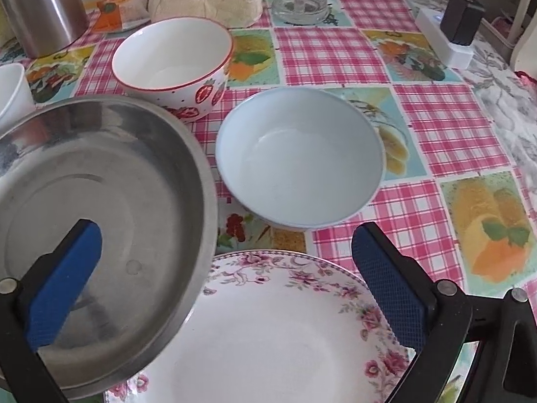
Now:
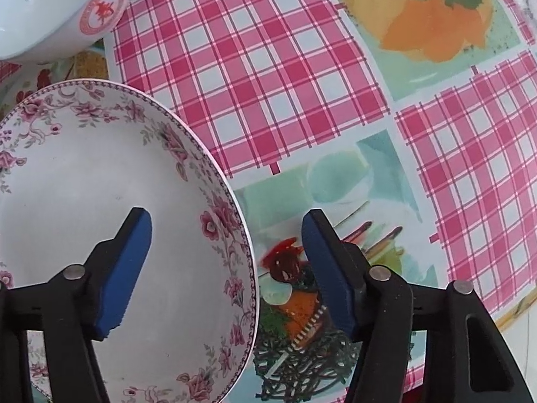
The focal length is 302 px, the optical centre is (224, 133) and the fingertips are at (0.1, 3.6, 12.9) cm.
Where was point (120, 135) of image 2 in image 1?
[321, 302]
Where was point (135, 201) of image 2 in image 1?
[317, 348]
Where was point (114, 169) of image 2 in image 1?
[305, 324]
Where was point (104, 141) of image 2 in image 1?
[303, 301]
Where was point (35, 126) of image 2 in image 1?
[244, 271]
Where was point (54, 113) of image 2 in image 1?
[271, 269]
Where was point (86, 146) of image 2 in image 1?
[284, 301]
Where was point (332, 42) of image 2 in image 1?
[449, 266]
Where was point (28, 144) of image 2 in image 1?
[226, 281]
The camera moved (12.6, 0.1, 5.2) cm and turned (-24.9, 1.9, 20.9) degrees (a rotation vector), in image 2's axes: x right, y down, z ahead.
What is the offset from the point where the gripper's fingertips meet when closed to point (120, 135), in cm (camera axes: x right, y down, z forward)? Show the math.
In image 1: (321, 302)
Lens distortion: too large to triangulate
Depth by eye ≈ 13.9 cm
Right of the camera ≈ -5.0 cm
Down from the camera ≈ 0.1 cm
Offset = (right, down, depth) - fingertips = (-5.0, 0.1, 13.9) - (0.1, 3.6, 12.9) = (-5.1, -3.5, 1.0) cm
Between the fingers? no
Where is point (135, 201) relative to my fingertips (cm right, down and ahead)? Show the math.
In image 1: (317, 348)
Lens distortion: too large to triangulate
Depth by eye ≈ 13.5 cm
Right of the camera ≈ -4.2 cm
Down from the camera ≈ 3.2 cm
Offset = (right, down, depth) - fingertips = (-4.2, 3.2, 13.5) - (0.1, 3.6, 12.9) = (-4.3, -0.4, 0.6) cm
Between the fingers? maybe
